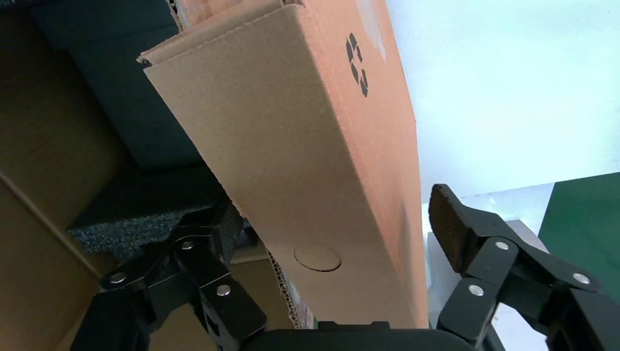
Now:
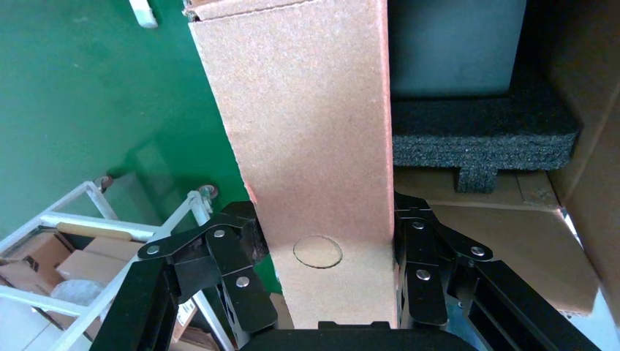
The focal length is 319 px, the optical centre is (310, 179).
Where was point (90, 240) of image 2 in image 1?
out of view
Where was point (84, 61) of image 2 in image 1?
out of view
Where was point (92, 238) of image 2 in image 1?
out of view
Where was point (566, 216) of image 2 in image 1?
hidden
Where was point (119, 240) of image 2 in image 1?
out of view
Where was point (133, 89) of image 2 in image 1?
out of view
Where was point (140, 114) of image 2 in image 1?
out of view
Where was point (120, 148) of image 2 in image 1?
out of view
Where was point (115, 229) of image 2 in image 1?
out of view
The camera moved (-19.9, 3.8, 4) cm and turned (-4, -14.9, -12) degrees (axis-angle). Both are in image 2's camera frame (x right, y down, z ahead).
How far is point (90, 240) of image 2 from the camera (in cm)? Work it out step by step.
Same point in image 1: out of view, so can't triangulate
Estimated depth ≈ 127.0 cm
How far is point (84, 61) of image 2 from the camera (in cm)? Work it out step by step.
Same point in image 1: out of view, so can't triangulate
Estimated depth ≈ 117.8 cm
